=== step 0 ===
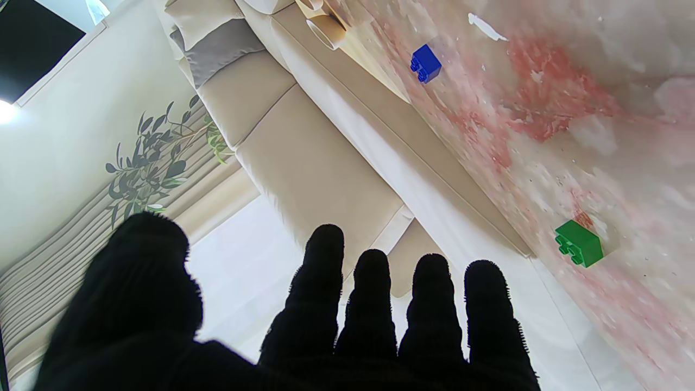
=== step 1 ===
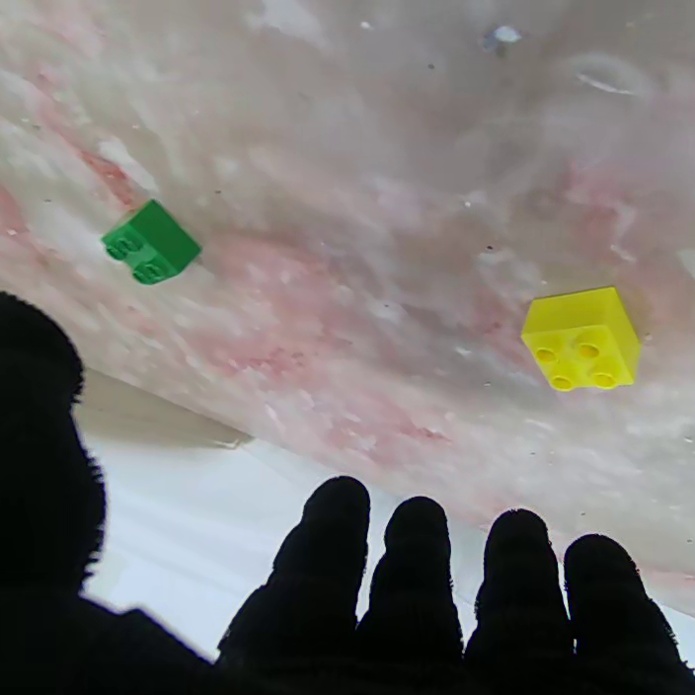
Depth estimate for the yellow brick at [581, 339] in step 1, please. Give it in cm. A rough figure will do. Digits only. 19
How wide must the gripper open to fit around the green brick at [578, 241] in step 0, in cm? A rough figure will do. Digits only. 3
